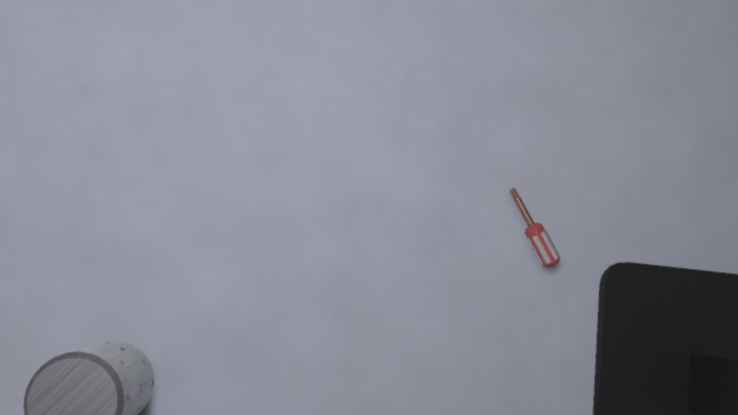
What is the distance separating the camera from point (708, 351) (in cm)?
64.5

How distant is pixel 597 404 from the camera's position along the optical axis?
62.9 centimetres

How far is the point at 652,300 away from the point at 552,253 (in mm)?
112

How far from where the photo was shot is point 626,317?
25.21 inches

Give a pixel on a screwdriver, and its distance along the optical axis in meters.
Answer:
[537, 235], 0.632 meters

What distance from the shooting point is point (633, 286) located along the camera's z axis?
645 mm

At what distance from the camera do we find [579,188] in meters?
0.662

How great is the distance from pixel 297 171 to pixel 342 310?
0.141 m

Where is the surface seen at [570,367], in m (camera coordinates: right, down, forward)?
(0.195, 0.155, 0.639)

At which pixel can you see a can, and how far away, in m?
[87,395], 0.487 m

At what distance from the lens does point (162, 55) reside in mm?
634

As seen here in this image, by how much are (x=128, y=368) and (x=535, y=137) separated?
1.438ft

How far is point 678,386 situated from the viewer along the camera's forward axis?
0.637 meters

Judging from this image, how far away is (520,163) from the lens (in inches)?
25.93

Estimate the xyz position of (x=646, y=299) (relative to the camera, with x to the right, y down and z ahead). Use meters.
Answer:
(0.270, 0.090, 0.644)
